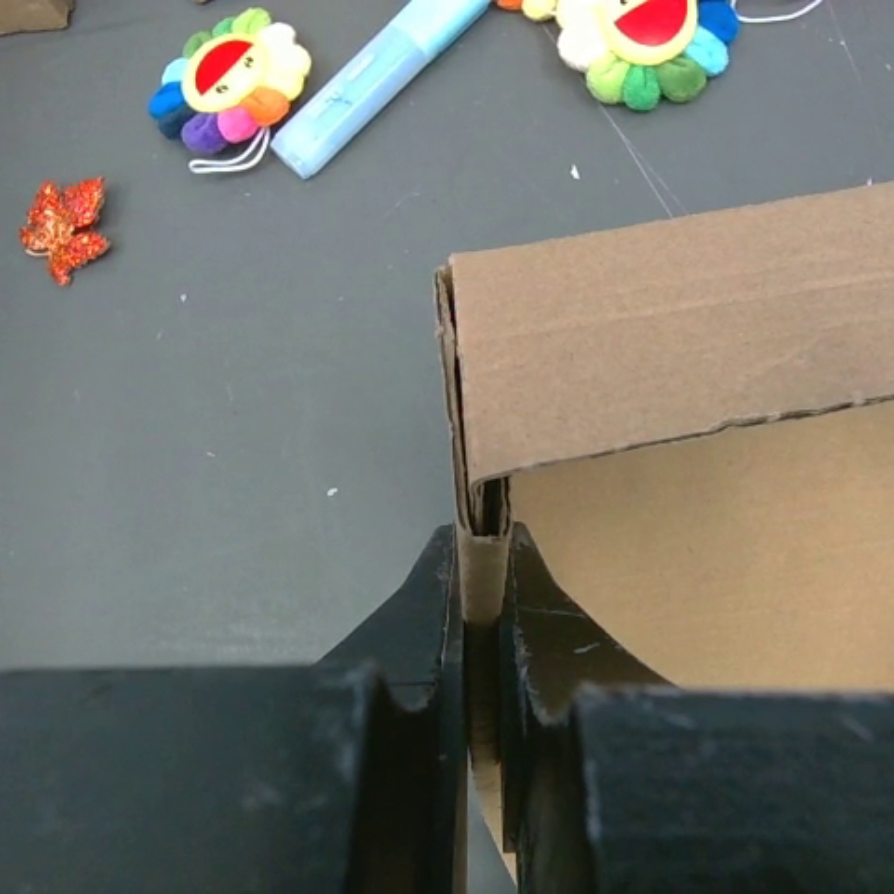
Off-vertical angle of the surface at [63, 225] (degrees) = 79
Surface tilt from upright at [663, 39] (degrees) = 70
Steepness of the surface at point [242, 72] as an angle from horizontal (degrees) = 3
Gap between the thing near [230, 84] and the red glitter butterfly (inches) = 1.3
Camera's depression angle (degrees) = 74
